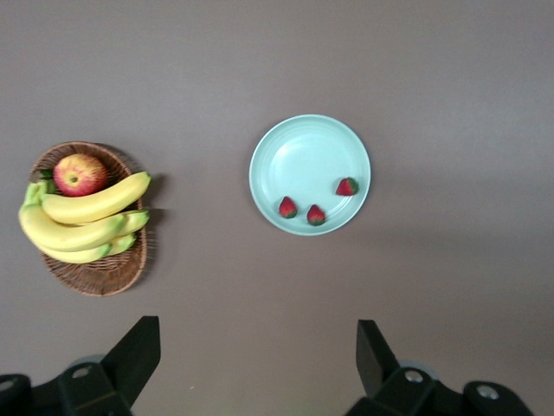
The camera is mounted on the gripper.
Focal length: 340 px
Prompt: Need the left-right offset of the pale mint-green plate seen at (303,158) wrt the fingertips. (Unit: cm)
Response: 4.9 centimeters to the right

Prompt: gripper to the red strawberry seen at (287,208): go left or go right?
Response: right

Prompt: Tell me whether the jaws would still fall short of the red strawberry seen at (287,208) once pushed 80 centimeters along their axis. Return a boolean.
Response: false

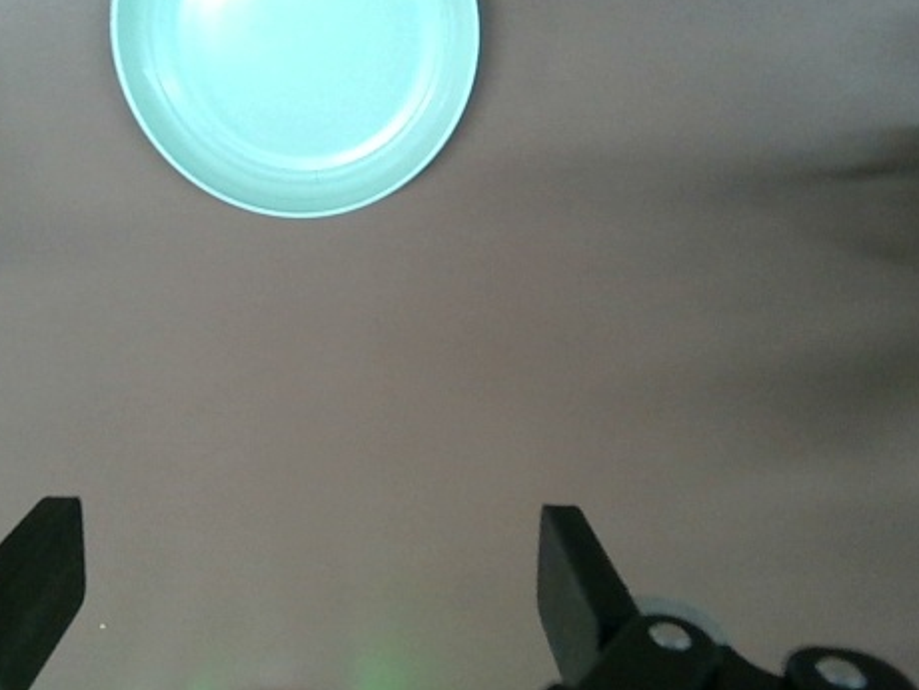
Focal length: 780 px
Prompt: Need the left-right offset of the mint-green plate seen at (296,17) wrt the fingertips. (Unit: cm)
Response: 2.6 centimeters to the left

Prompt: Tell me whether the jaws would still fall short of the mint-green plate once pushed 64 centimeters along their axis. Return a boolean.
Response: false

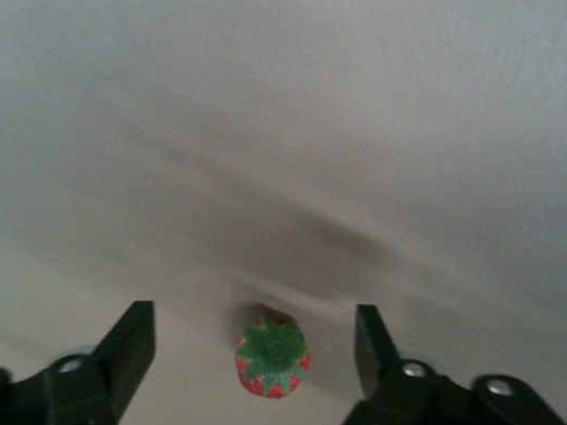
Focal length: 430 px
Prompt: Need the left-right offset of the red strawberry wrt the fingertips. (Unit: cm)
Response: 0.7 centimeters to the right

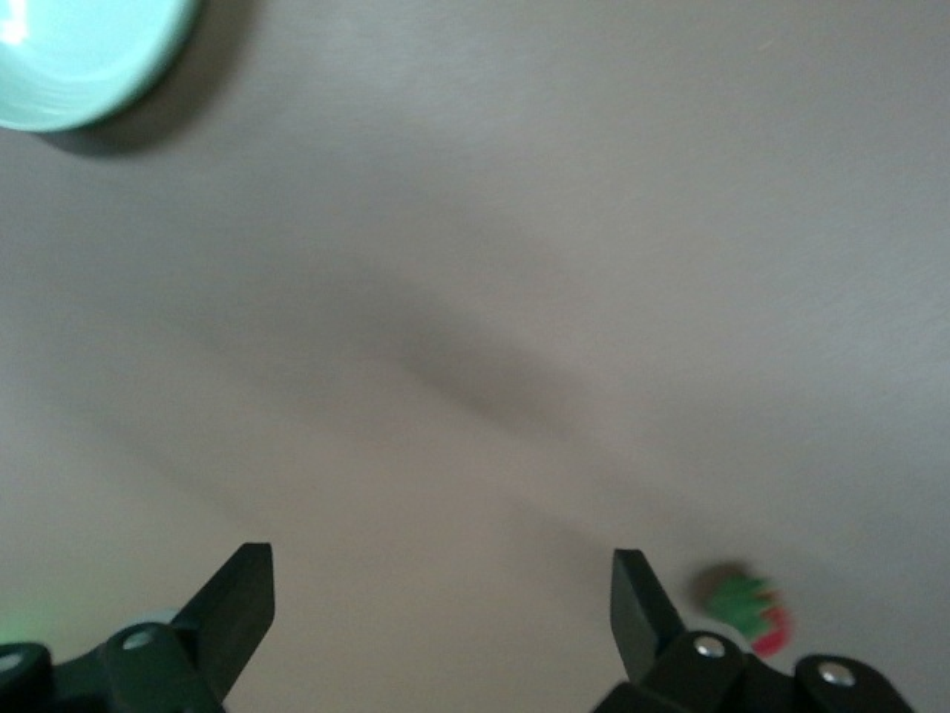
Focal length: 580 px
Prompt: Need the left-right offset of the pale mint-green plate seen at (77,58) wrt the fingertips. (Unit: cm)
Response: 18.4 centimeters to the left

